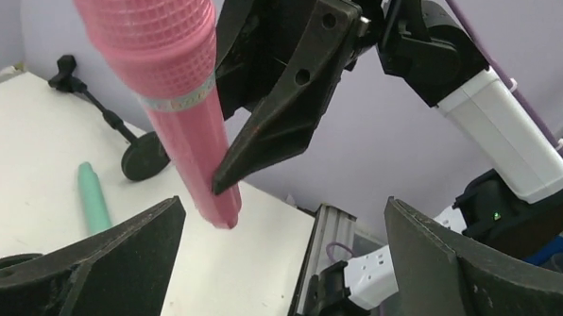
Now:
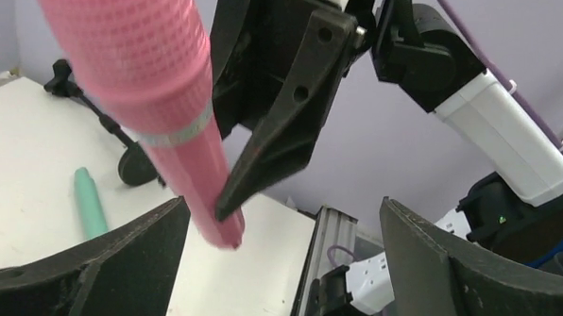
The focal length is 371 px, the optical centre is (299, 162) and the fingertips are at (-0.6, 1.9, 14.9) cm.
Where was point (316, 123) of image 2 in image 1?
[317, 107]
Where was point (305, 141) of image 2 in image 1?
[305, 125]
